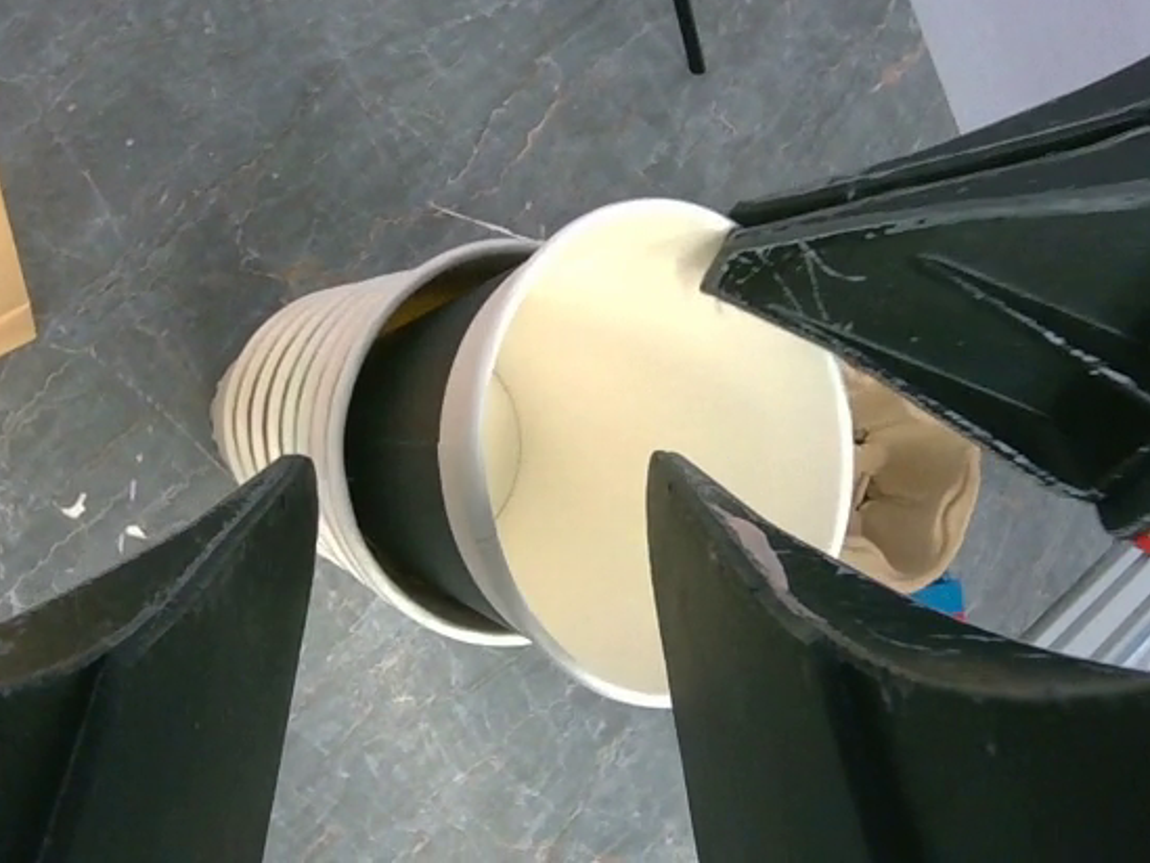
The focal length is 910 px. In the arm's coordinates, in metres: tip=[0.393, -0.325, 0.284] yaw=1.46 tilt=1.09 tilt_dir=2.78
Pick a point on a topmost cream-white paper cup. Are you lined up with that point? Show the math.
Topmost cream-white paper cup: at (656, 426)
Where the gripper would land if lowered straight down: (477, 476)
Gap right in the picture ≈ 0.056 m
Gap up in the picture ≈ 0.012 m
Picture right, in the arm's axes = (cos(yaw), sin(yaw)) = (cos(1.46), sin(1.46)) = (0.111, 0.994)
Picture up, in the arm's axes = (-sin(yaw), cos(yaw)) = (-0.994, 0.111)
Move = gap right × picture right + gap up × picture up = 0.056 × (0.111, 0.994) + 0.012 × (-0.994, 0.111) = (-0.006, 0.057) m
Target = tip + move = (0.393, -0.325) + (-0.006, 0.057) = (0.387, -0.268) m
Length of the move = √((-0.006)² + 0.057²) = 0.057 m
Lined up (within 0.02 m)? 0.057 ≥ 0.02, so no
